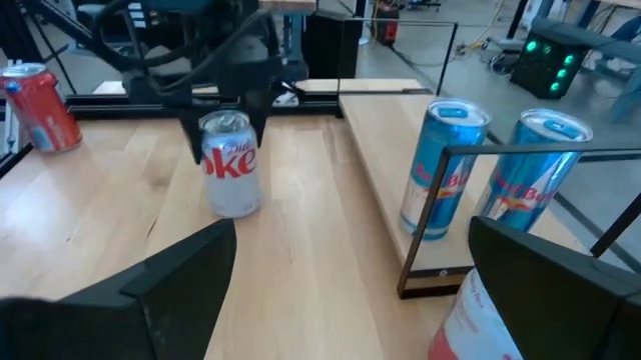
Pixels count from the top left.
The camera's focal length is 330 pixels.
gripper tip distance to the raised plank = 35.4 centimeters
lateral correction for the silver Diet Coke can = left
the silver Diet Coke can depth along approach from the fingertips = 24.5 centimeters
